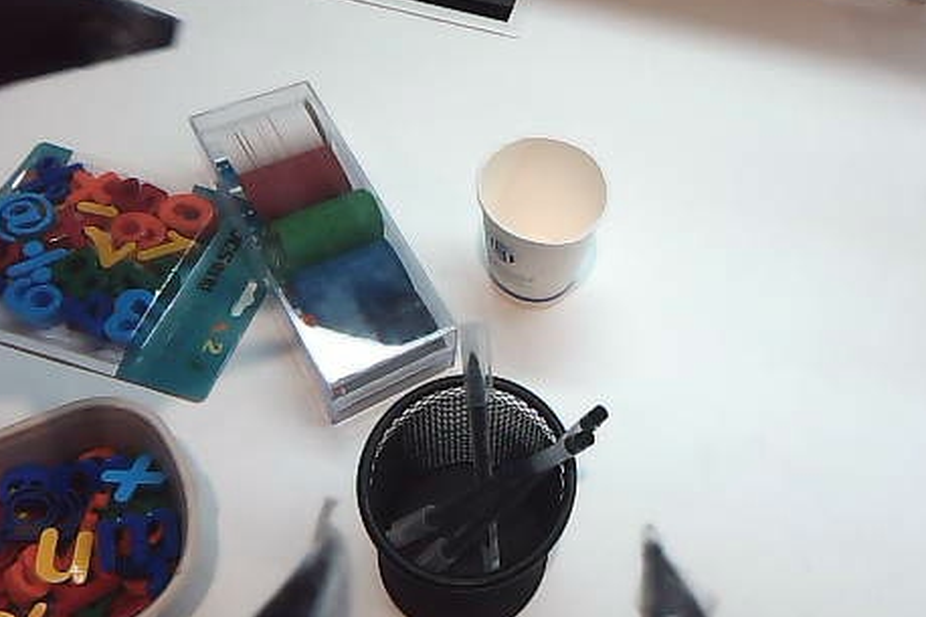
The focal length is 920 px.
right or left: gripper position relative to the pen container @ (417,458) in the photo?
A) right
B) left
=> A) right
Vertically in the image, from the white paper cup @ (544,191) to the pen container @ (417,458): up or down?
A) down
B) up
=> A) down
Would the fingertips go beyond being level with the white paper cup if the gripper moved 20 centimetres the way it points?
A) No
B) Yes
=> A) No
